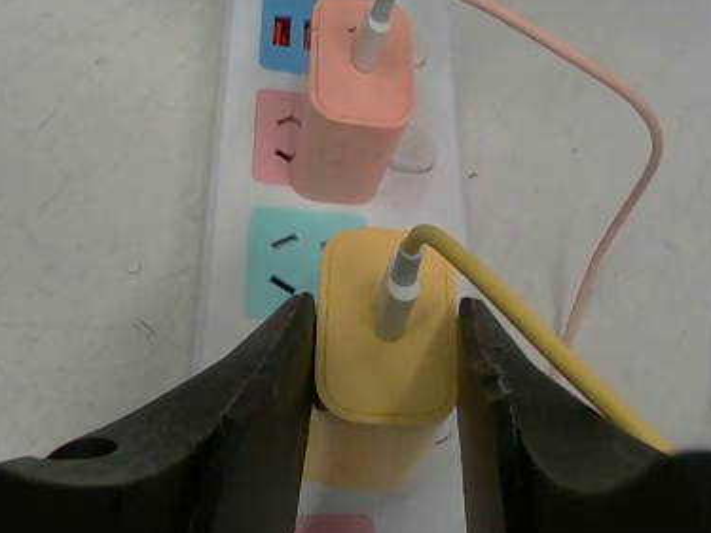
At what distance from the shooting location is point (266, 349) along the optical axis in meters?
0.114

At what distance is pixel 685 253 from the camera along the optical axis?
279 mm

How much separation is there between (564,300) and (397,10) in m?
0.118

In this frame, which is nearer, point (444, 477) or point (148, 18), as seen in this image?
point (444, 477)

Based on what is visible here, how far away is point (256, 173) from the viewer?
22.0 centimetres

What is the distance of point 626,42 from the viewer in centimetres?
32.2

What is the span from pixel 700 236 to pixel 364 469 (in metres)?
0.192

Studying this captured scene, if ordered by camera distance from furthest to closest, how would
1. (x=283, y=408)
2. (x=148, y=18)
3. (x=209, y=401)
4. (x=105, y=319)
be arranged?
1. (x=148, y=18)
2. (x=105, y=319)
3. (x=283, y=408)
4. (x=209, y=401)

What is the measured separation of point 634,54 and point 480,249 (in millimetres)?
134

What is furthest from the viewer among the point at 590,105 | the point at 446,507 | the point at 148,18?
the point at 590,105

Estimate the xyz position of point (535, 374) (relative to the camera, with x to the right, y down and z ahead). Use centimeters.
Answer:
(2.5, 1.5, 10.1)

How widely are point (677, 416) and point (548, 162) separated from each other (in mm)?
105

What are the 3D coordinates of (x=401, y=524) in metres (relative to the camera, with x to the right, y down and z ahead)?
(0.012, 0.064, 0.186)

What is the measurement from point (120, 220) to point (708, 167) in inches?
9.13

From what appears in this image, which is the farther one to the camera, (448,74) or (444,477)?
(448,74)

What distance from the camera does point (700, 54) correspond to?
330 mm

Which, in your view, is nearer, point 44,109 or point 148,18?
point 44,109

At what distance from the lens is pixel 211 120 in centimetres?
26.0

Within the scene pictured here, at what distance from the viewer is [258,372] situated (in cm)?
10.5

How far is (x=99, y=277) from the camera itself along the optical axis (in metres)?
0.229

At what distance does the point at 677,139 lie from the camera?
303mm

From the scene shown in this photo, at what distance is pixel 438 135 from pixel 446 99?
0.052 feet

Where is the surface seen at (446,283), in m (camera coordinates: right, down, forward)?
(0.018, 0.003, 0.146)
